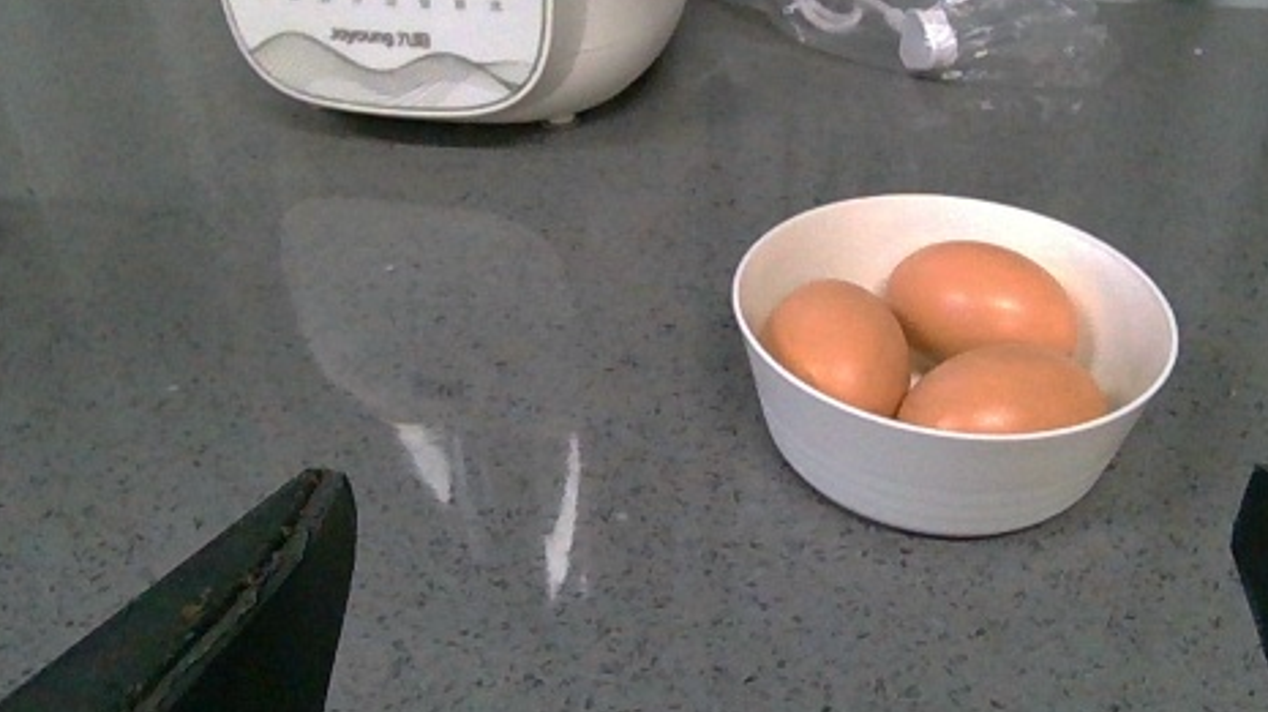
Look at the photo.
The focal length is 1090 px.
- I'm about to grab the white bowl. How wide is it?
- 0.108 m
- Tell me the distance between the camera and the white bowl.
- 0.261 m
